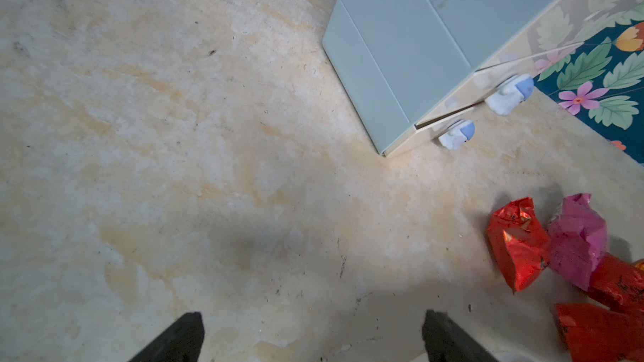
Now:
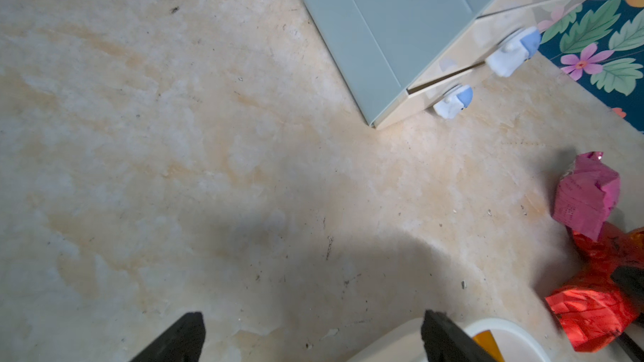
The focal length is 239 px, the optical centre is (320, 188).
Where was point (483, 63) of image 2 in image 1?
[483, 102]
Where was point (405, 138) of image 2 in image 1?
[412, 166]
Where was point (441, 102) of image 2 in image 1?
[446, 135]
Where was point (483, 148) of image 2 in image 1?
[486, 177]
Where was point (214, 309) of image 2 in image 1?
[238, 319]
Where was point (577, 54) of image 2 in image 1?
[574, 91]
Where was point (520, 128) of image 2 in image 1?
[522, 158]
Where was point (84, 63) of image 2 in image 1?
[136, 97]
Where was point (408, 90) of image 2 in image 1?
[416, 126]
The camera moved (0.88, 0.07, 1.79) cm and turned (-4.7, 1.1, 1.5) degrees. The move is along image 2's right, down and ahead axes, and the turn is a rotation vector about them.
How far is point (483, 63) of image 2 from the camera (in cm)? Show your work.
Match in image 1: (483, 102)
Lens distortion: small, but non-square pixels can throw off triangulation
Estimated depth: about 19.2 cm
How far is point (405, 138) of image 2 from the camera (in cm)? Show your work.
Match in image 1: (412, 166)
Lens distortion: small
Without the rotation = (412, 166) rotated by (4.7, -1.1, -1.5) degrees = (407, 144)
Shift in y = 144 - 138 = 6 px, too small to triangulate
Estimated depth: about 22.7 cm
